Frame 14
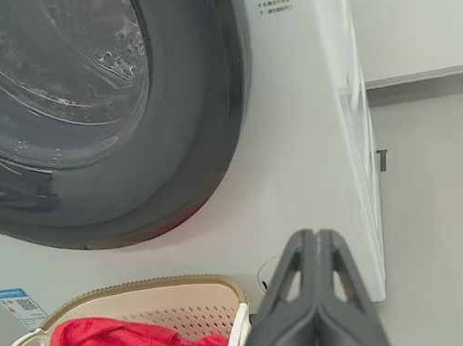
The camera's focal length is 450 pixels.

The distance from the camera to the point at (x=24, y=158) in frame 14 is 22.6 inches.
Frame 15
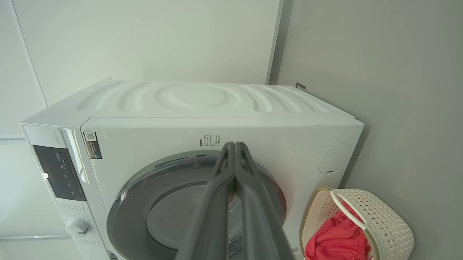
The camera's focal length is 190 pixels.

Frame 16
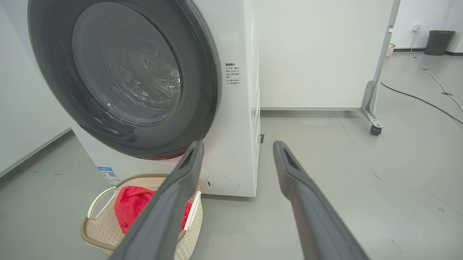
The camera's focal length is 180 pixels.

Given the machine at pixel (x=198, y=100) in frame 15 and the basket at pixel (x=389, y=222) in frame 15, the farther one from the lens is the machine.
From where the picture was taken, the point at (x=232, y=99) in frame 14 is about 16.4 inches away.
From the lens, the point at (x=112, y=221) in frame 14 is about 21.0 inches away.
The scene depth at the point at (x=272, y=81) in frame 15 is 40.7 inches.
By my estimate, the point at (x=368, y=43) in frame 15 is 22.3 inches from the camera.
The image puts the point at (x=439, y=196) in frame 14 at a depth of 30.7 inches.
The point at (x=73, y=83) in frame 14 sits 21.1 inches from the camera.
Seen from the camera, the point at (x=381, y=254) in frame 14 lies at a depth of 24.0 inches.
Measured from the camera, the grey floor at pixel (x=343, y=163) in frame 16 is 29.7 inches away.
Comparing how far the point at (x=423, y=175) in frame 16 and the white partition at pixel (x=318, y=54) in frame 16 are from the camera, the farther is the white partition at pixel (x=318, y=54) in frame 16.
